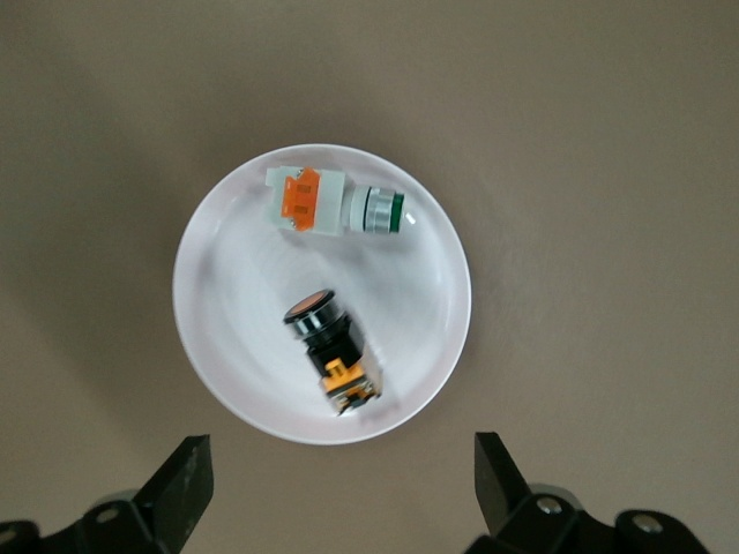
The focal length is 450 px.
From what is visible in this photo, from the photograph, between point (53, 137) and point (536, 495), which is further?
point (53, 137)

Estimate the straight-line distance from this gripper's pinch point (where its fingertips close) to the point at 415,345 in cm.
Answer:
12.8

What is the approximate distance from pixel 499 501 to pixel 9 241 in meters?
0.358

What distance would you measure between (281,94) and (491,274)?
172 millimetres

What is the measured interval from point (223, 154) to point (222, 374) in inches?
5.66

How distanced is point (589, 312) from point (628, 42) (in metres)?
0.157

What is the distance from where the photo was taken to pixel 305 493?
0.308m

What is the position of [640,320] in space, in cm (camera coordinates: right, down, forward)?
(16.3, 2.5, 26.9)

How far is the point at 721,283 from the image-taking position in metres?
0.262

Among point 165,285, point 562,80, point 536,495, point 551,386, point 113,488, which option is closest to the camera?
point 536,495

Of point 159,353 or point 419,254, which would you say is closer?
point 419,254

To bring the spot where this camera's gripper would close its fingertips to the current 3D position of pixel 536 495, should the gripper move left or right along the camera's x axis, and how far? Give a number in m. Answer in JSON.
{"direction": "right", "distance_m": 0.051}

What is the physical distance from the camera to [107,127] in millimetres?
293

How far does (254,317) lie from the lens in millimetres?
295

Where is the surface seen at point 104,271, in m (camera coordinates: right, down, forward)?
(-0.185, -0.005, 0.306)

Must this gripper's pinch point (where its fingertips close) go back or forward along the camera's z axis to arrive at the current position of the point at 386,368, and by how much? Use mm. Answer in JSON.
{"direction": "forward", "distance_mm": 124}

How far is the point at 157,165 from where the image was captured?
0.293 metres

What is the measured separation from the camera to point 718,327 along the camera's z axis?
0.265 m

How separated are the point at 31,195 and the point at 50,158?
0.097 feet

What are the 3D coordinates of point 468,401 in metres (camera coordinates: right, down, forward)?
(0.062, 0.079, 0.288)

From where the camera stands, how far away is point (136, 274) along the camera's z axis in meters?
0.303

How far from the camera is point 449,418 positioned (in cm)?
29.0

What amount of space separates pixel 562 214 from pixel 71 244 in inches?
12.81

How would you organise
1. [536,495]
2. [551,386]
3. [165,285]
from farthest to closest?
[165,285]
[551,386]
[536,495]

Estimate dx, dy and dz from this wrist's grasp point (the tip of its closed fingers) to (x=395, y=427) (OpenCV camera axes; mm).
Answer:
(26, 39, 132)

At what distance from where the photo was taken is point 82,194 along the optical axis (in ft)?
0.987
